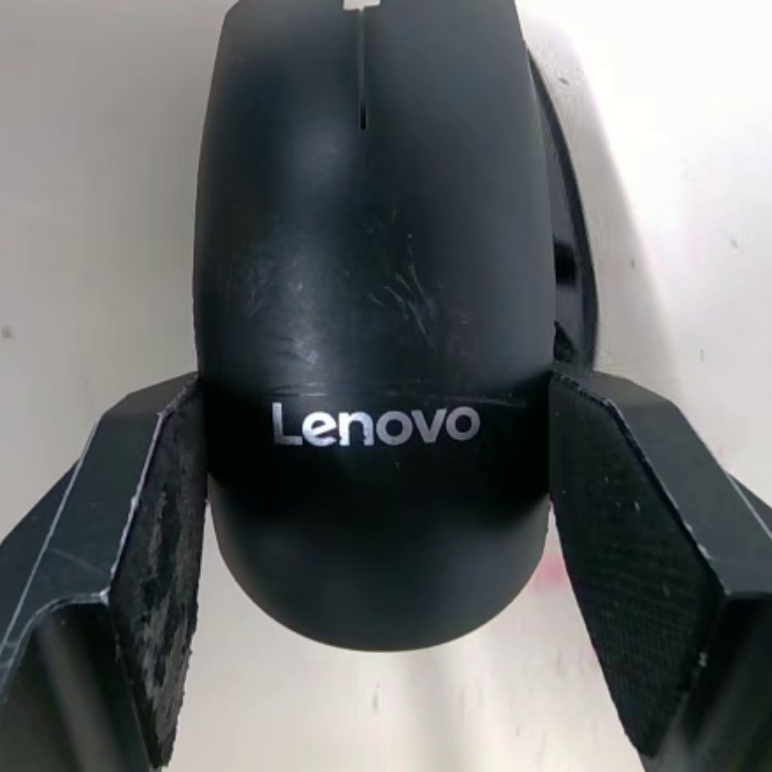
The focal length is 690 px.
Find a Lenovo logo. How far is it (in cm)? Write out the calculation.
Location: (324, 429)
Endpoints: (273, 424), (478, 428)
Apparent size = sqrt((478 - 273)^2 + (428 - 424)^2) = 205 px
Physical size: about 2.6 cm
Distance from the camera = focal length * physical size / apparent size = 690 * 2.6 / 205 = 8.8 cm
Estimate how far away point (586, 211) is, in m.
0.15
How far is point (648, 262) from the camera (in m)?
0.15
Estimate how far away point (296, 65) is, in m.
0.10
